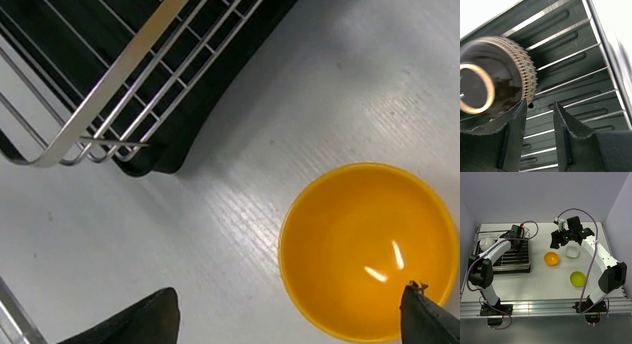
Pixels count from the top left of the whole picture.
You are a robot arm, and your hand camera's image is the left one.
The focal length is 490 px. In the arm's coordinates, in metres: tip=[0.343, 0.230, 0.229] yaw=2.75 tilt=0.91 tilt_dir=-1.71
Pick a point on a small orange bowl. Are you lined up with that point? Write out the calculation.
Small orange bowl: pixel (367, 250)
Where the gripper would land if lowered straight down: (386, 266)
Error right in the image ≈ -0.013 m
Error up in the image ≈ 0.011 m
Image right, in the arm's axes = (cos(yaw), sin(yaw)) = (cos(2.75), sin(2.75)) = (-0.924, 0.382)
Image up, in the arm's axes = (-sin(yaw), cos(yaw)) = (-0.382, -0.924)
Move = error right · image right + error up · image up = -0.013 · (-0.924, 0.382) + 0.011 · (-0.382, -0.924) = (0.008, -0.015) m
New position = tip + move = (0.343, 0.230) + (0.008, -0.015) = (0.351, 0.215) m
Distance to move = √(0.008² + (-0.015)²) = 0.017 m
Lined up (within 0.02 m)? 0.017 < 0.02, so yes
